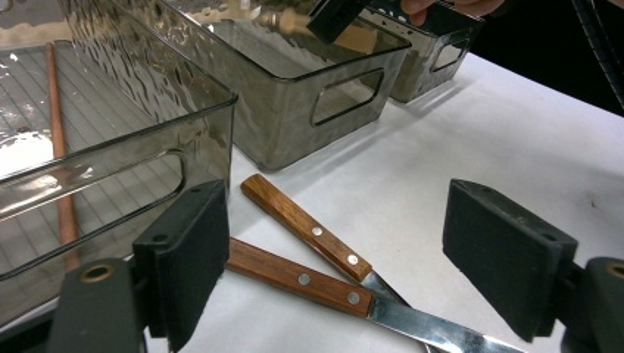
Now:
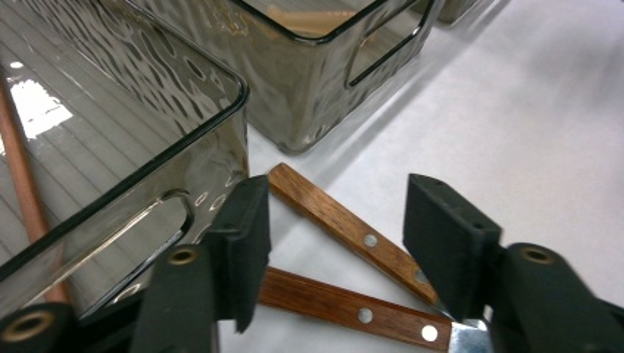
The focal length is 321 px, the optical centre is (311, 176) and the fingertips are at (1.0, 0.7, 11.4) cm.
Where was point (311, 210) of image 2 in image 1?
[275, 206]
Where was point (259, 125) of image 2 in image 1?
[245, 148]
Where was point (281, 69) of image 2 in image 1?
[263, 101]
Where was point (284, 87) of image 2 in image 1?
[264, 115]
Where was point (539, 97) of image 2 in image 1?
[469, 159]
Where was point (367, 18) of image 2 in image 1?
[326, 75]
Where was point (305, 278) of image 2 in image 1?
[262, 249]
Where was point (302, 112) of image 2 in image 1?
[276, 136]
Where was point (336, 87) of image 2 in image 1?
[303, 122]
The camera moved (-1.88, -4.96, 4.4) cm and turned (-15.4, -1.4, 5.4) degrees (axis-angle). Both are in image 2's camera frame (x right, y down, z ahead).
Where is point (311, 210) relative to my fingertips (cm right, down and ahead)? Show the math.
Same point in image 1: (275, 206)
Lens distortion: small
Without the rotation = (275, 206) rotated by (15.4, 1.4, -5.4) degrees = (282, 122)
Shift in y = 122 - 210 = -88 px
Pixels from centre = 122 - 176 = -54 px
Depth = (focal length × move down - pixels from centre × move ahead) / shift = (321 × (-4.96) - (-54) × 4.4) / (-88) = (-1592.16 - (-237.6)) / (-88) = -1354.56 / (-88) = 15.4 cm
Right of the camera = (x - centre x) × depth / focal length = (311 - 311) × 15.4 / 321 = 0.0 cm
Down from the camera = (y - centre y) × depth / focal length = (210 - 176) × 15.4 / 321 = 1.6 cm
From the fingertips = (right, down, depth) - fingertips = (0.0, 1.6, 15.4) - (1.0, 0.7, 11.4) = (-1.0, 0.9, 4.0) cm
Is that point where the fingertips would close? no
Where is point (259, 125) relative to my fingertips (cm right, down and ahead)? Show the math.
Same point in image 1: (245, 148)
Lens distortion: small
Without the rotation = (245, 148) rotated by (15.4, 1.4, -5.4) degrees = (243, 64)
Shift in y = 64 - 125 = -61 px
Pixels from centre = 64 - 176 = -112 px
Depth = (focal length × move down - pixels from centre × move ahead) / shift = (321 × (-4.96) - (-112) × 4.4) / (-61) = (-1592.16 - (-492.8)) / (-61) = -1099.36 / (-61) = 18.0 cm
Right of the camera = (x - centre x) × depth / focal length = (259 - 311) × 18.0 / 321 = -2.9 cm
Down from the camera = (y - centre y) × depth / focal length = (125 - 176) × 18.0 / 321 = -2.9 cm
From the fingertips = (right, down, depth) - fingertips = (-2.9, -2.9, 18.0) - (1.0, 0.7, 11.4) = (-3.9, -3.6, 6.6) cm
Is that point where the fingertips would close? no
